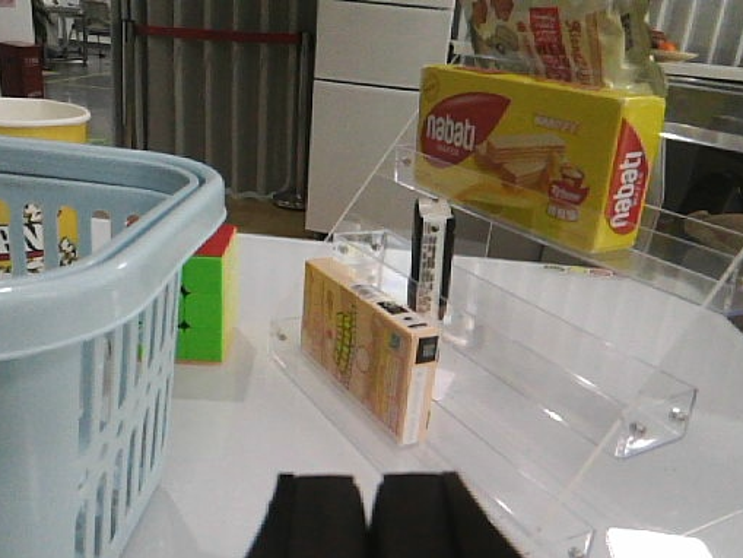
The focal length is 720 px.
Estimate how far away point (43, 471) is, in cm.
25.3
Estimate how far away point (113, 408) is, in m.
0.30
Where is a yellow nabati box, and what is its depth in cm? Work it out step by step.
Position in the image: (551, 157)
Edges: (522, 227), (545, 81)
Span in pixels = √((545 − 522)² + (227 − 81)²) = 148 px
Real span ≈ 9.2 cm
Distance = focal length × real span / span in pixels = 720 × 9.2 / 148 = 44.8 cm
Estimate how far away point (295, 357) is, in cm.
59.3
